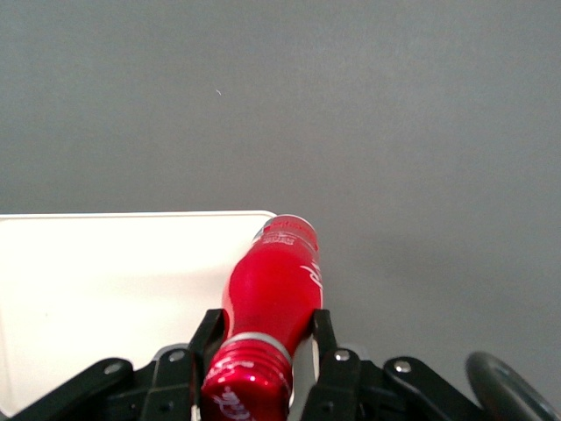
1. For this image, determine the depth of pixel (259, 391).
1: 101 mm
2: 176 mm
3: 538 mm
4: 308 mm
1
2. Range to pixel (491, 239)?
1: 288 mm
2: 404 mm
2
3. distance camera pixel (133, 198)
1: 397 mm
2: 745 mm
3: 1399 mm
1
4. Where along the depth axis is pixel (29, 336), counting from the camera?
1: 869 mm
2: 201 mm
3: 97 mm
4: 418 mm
4
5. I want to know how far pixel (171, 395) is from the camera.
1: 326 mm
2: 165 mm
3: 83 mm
3
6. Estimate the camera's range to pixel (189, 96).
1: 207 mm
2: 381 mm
2
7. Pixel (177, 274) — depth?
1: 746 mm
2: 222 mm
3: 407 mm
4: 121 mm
3
